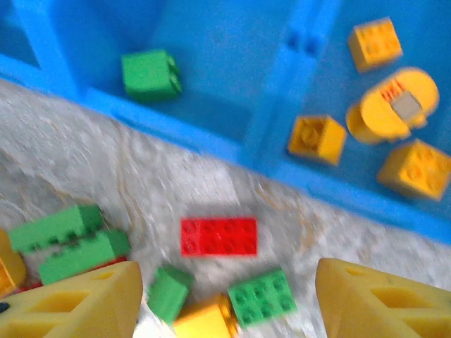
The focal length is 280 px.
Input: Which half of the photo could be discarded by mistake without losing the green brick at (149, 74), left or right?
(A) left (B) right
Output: B
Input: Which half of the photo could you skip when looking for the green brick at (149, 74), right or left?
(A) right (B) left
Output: A
